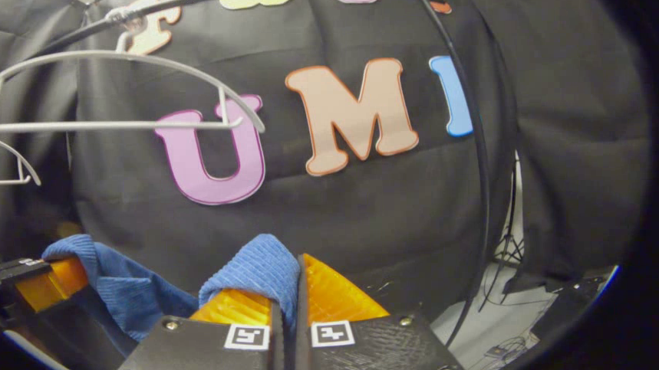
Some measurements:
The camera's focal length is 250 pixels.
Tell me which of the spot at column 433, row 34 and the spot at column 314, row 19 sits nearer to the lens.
The spot at column 314, row 19.
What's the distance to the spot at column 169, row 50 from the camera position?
49.2 centimetres.
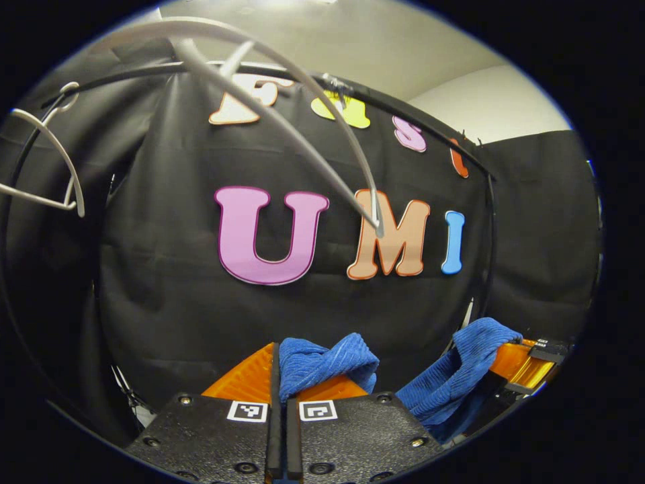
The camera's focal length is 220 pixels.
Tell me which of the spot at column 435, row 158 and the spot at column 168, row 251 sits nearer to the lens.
The spot at column 168, row 251.
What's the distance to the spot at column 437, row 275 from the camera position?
71.8 centimetres.
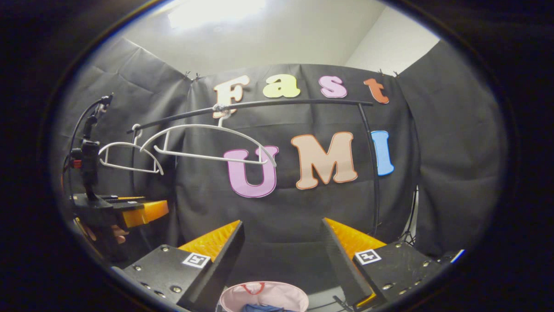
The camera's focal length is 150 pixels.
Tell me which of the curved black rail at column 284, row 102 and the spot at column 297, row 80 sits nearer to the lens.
The curved black rail at column 284, row 102.
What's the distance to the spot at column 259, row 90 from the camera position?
87.6 centimetres.
